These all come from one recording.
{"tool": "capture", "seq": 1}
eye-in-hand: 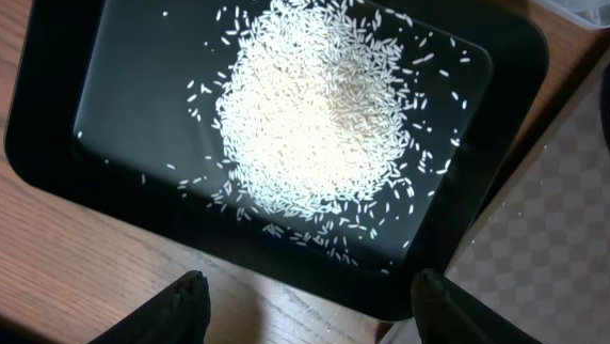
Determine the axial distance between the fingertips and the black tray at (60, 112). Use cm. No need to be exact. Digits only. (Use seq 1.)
15

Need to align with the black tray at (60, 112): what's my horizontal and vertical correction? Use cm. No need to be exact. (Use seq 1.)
left 16 / up 0

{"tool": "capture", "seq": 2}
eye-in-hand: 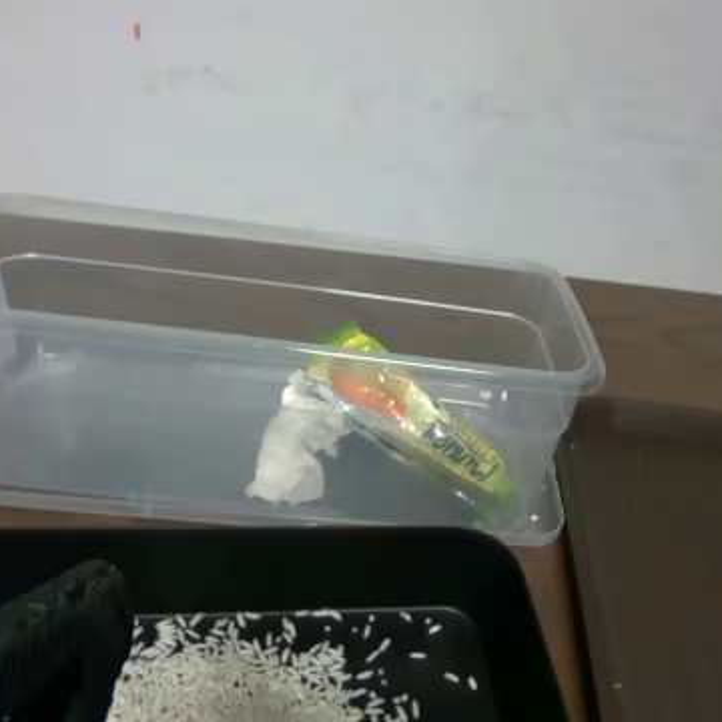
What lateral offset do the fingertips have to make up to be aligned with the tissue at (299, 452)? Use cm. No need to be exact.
left 6

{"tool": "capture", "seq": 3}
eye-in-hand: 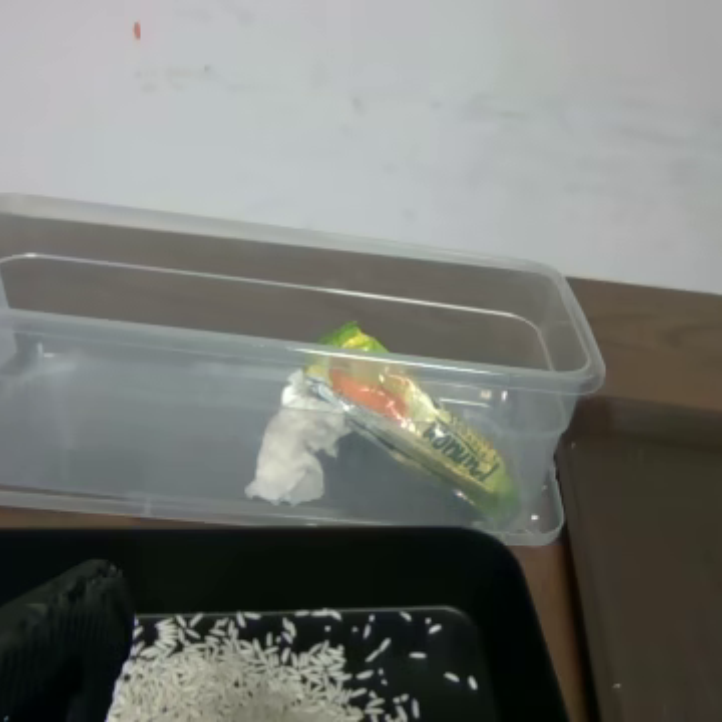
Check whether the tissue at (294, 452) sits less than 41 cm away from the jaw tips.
Yes

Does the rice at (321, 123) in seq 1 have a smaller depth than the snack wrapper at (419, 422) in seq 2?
Yes

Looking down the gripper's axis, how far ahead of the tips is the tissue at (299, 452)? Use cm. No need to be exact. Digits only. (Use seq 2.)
17

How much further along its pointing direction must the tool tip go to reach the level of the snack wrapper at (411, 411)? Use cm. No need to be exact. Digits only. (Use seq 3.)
17

